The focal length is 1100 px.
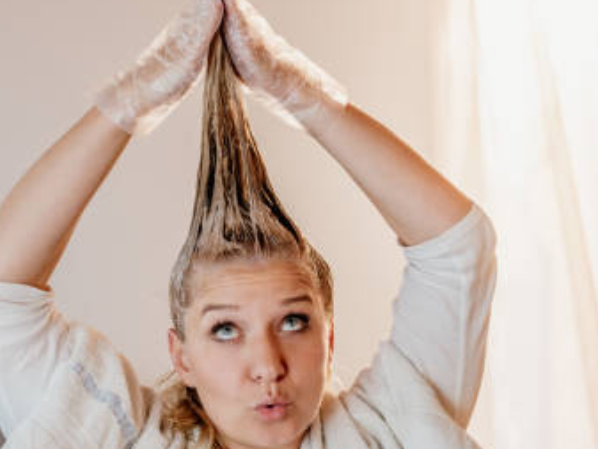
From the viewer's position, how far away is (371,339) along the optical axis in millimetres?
2337

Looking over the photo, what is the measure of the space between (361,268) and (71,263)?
0.61m

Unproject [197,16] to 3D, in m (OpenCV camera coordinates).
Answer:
(-0.10, -0.21, 1.11)

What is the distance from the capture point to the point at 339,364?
7.60 feet

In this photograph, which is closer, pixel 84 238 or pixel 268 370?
pixel 268 370

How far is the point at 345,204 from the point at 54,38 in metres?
0.67

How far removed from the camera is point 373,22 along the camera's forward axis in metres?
2.33

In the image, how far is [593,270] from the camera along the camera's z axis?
82.8 inches

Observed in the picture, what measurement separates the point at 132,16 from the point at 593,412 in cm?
114

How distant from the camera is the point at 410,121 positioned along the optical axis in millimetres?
2350

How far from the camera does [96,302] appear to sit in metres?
2.07

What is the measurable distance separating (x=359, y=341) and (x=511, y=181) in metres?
0.48

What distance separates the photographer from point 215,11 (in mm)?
1108

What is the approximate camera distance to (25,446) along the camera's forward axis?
1117 mm

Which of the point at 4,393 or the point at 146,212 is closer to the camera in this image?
the point at 4,393

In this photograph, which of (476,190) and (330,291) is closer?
(330,291)

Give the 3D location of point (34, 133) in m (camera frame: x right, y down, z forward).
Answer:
(-0.47, -0.16, 2.00)

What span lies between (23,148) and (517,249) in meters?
0.95

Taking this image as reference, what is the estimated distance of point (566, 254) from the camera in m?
2.06

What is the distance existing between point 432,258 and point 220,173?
25 centimetres

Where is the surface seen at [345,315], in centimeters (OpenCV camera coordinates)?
(10, 19, 232)
